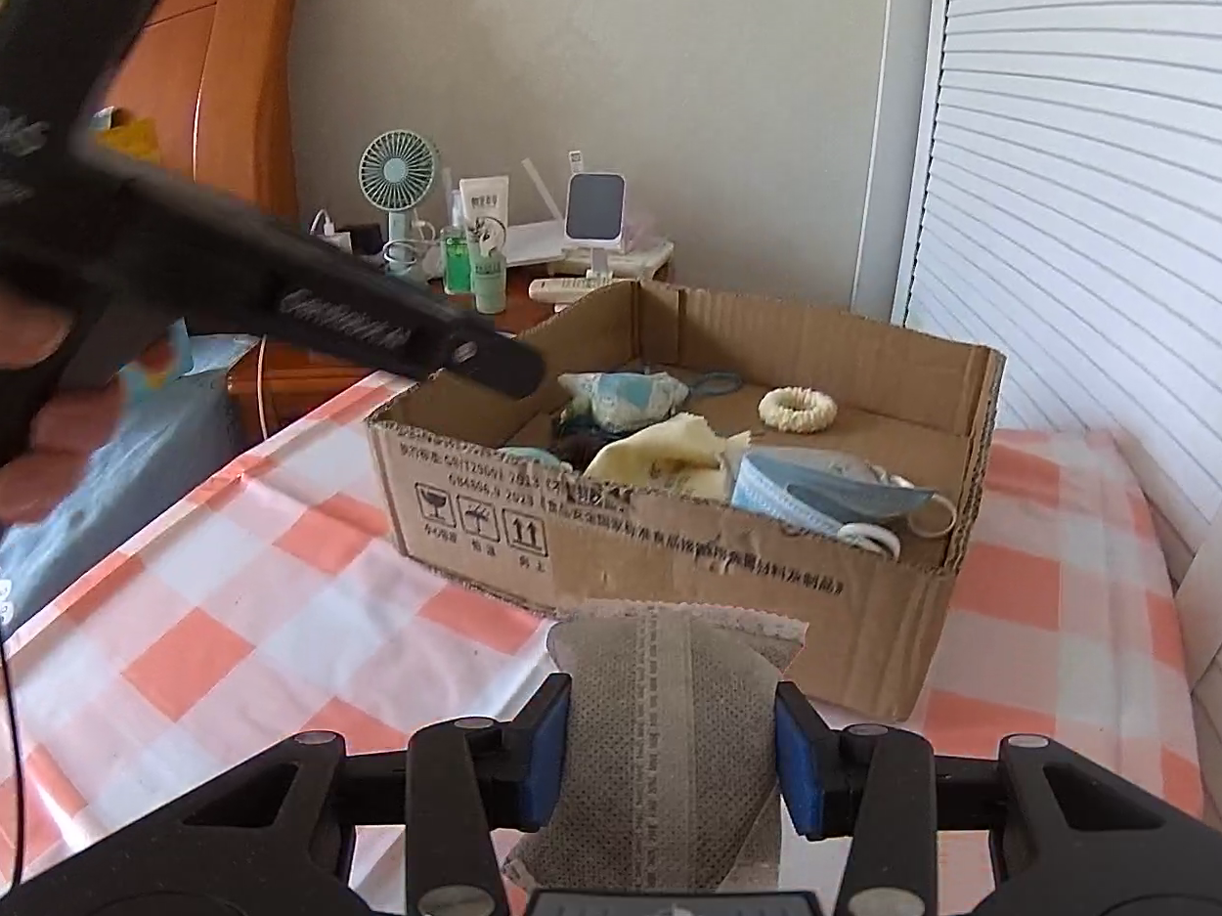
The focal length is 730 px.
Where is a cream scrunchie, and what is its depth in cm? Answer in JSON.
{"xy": [793, 409], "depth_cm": 45.2}
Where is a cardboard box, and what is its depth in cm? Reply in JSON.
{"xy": [543, 537], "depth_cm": 29.1}
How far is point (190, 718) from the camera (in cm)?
25.9
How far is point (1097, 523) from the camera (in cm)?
38.4
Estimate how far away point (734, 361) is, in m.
0.487
